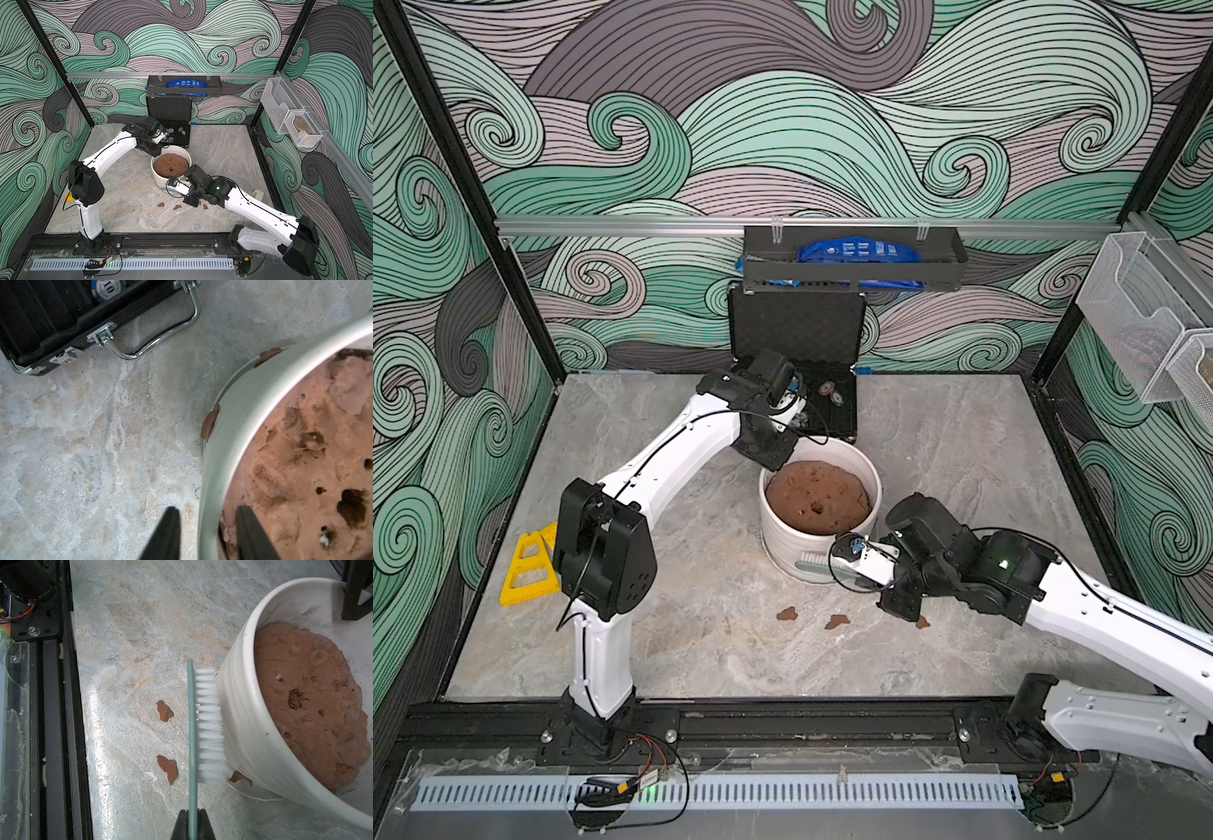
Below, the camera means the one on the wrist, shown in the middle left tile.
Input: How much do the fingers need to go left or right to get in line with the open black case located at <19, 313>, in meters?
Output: It's 0.205m left.
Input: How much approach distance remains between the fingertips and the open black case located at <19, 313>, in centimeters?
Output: Something like 17.1cm.
